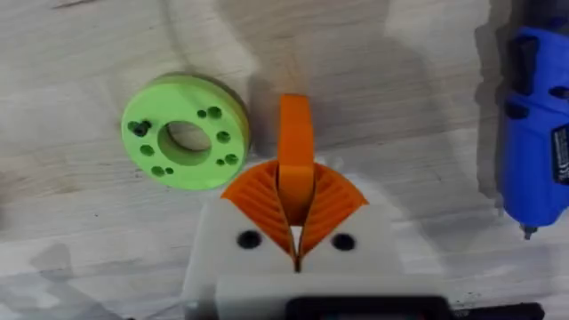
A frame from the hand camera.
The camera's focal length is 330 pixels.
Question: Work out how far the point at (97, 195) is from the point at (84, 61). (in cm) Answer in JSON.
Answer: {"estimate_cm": 12.1}

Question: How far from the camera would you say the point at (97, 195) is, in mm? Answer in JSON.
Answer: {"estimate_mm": 284}

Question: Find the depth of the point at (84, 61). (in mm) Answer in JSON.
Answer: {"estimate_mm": 220}

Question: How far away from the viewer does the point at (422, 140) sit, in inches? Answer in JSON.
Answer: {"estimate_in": 9.8}

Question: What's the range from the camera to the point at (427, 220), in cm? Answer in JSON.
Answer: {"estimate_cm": 29.5}

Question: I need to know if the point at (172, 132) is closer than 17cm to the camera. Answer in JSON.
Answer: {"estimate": false}

